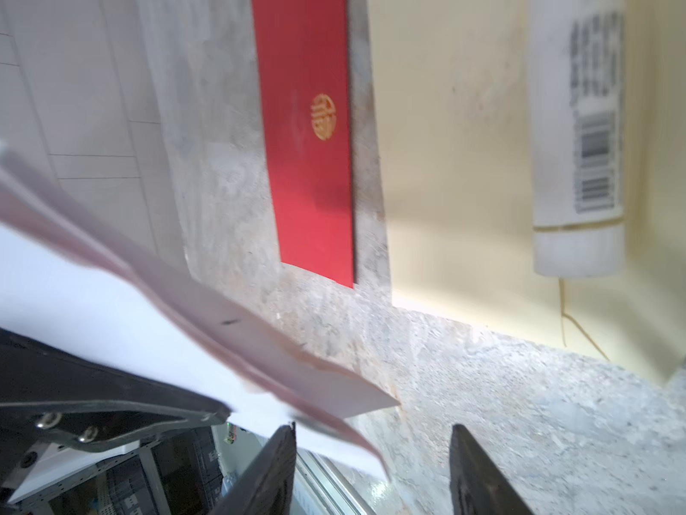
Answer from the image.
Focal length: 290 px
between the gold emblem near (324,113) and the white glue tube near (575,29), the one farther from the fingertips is the gold emblem.
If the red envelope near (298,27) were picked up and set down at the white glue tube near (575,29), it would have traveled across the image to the right.
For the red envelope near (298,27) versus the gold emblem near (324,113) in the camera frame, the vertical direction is up.
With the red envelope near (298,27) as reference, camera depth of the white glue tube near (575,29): closer.
